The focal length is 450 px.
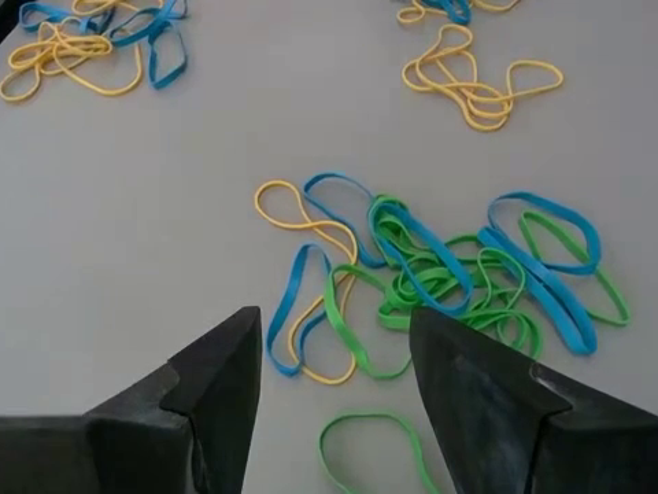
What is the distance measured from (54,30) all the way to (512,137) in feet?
1.202

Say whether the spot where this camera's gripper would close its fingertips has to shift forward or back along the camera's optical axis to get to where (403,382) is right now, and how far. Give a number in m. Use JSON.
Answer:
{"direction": "forward", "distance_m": 0.118}

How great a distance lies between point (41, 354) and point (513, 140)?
0.319 meters

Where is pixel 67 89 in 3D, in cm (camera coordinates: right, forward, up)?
(-19.9, 32.3, 12.0)

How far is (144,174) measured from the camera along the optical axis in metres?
0.286

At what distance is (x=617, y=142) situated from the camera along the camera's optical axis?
1.031 ft

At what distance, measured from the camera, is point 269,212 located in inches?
10.87

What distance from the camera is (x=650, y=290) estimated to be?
26.0cm

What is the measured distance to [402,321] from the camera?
0.239 meters

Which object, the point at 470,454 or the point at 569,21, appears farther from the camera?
the point at 569,21

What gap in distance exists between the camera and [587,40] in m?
0.366

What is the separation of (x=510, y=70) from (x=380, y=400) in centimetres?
26.8

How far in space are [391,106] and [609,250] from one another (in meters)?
0.167

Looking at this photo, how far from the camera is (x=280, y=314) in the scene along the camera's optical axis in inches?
9.49

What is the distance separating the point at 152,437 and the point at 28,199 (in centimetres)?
29.3

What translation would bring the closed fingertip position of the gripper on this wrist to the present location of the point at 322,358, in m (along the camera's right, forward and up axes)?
(-0.005, 0.122, -0.038)

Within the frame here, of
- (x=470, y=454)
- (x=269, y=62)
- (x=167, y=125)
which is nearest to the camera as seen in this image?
(x=470, y=454)

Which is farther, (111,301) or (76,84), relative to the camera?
(76,84)

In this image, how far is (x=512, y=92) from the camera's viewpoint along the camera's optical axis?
335 mm

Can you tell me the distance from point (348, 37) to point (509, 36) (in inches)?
5.06

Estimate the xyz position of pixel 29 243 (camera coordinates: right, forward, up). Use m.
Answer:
(-0.184, 0.257, 0.002)

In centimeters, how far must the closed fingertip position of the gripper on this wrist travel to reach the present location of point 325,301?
13.1

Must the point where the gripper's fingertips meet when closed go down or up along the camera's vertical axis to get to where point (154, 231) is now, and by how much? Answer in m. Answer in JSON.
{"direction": "up", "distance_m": 0.030}

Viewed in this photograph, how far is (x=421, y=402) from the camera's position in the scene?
22.3 cm

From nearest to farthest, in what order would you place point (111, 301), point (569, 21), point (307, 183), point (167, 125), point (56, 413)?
point (56, 413), point (111, 301), point (307, 183), point (167, 125), point (569, 21)

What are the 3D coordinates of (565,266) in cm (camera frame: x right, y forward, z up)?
(13.3, 26.0, -1.1)

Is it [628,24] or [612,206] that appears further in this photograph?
[628,24]
